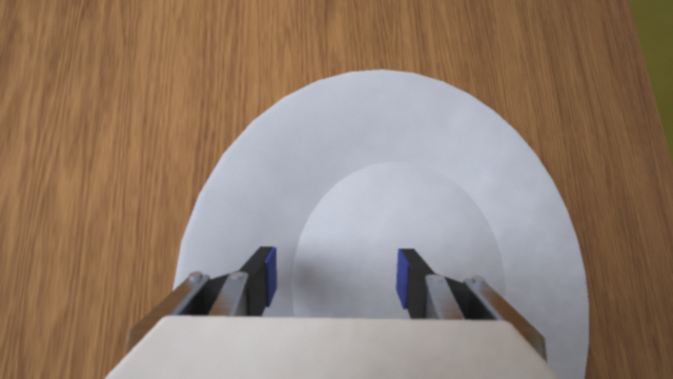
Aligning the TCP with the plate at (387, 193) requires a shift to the right.
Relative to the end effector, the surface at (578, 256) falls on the right.
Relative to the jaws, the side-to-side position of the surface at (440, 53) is 7.9 cm to the right.
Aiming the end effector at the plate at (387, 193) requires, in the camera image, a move up.
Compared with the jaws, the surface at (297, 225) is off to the left.
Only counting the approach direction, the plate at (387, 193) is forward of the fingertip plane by 5.0 cm.
